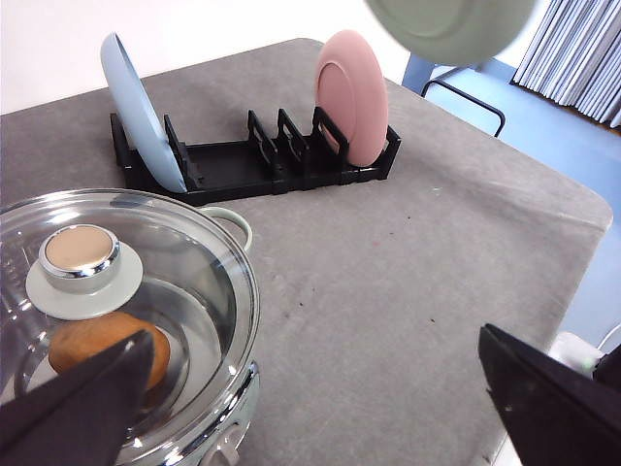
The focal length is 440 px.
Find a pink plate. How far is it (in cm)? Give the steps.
Position in the image: (350, 86)
Edge pixels: (329, 39), (376, 157)
Size in the image = sqrt((376 - 329)^2 + (157 - 39)^2) = 127 px
Real size ≈ 18.3 cm
Distance = focal length * real size / size in the image = 440 * 18.3 / 127 = 63.4 cm
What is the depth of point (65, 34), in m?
0.677
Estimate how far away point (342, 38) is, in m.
0.622
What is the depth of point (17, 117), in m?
0.664
